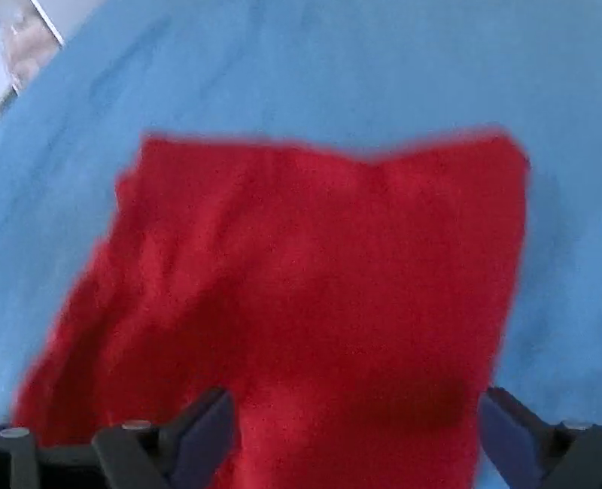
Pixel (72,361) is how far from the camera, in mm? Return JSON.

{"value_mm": 233}

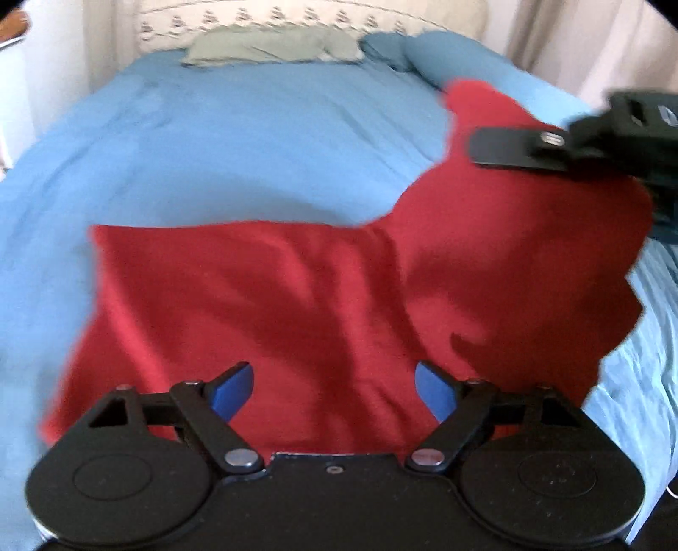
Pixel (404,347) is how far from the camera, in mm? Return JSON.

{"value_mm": 239}

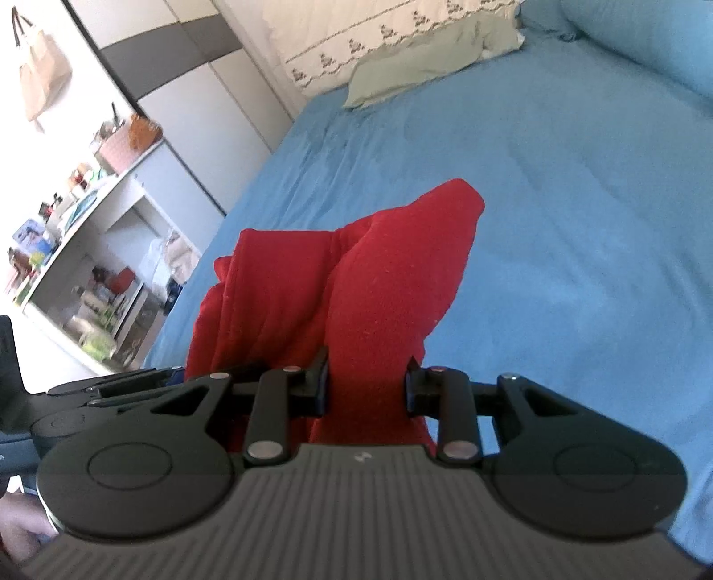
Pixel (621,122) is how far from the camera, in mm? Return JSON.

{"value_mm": 382}

